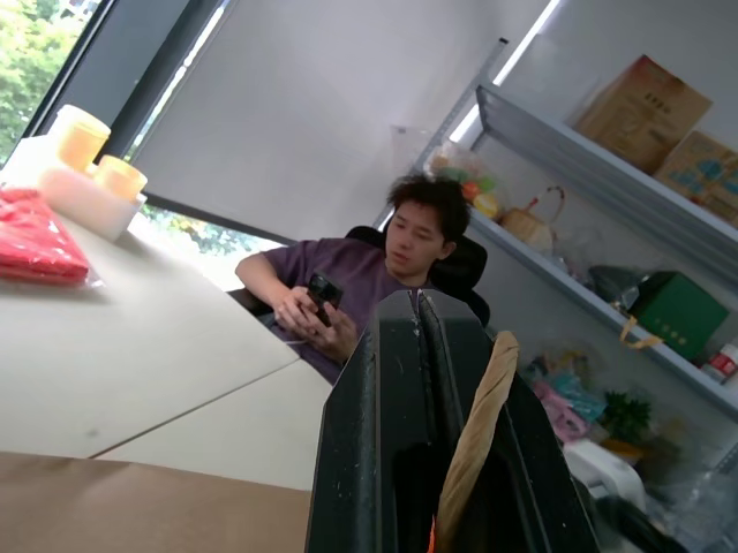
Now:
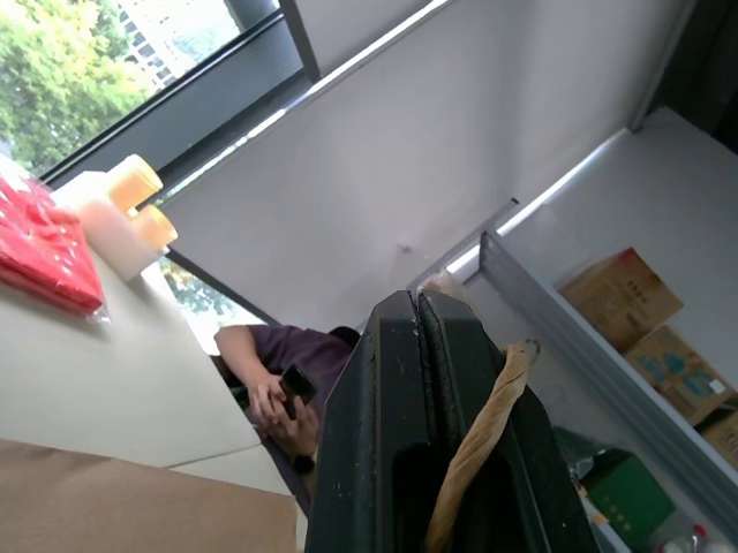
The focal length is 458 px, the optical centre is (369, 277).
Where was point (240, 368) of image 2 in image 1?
[265, 293]
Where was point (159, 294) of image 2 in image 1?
[151, 245]
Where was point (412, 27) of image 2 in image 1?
out of view
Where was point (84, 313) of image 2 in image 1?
[75, 283]
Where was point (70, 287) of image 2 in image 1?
[46, 261]
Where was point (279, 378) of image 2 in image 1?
[305, 289]
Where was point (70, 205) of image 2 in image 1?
[23, 179]
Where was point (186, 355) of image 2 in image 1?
[197, 297]
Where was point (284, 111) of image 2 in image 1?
[221, 9]
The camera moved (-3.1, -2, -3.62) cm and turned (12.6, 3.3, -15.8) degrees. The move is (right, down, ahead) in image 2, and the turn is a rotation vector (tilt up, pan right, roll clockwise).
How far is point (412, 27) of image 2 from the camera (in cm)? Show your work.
In image 1: out of view, so can't triangulate
Estimated depth ~ 108.0 cm
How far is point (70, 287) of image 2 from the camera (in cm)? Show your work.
In image 1: (46, 261)
Lens distortion: small
Without the rotation = (46, 261) rotated by (-12.6, -3.3, 15.8) degrees = (10, 267)
Shift in x = 10 - 70 = -60 px
Pixels from centre = 10 - 369 = -359 px
Depth = (focal length * move right - pixels from centre * move ahead) / shift = (458 * (-3.1) - (-359) * (-3.62)) / (-60) = (-1419.8 - 1299.58) / (-60) = -2719.38 / (-60) = 45.3 cm
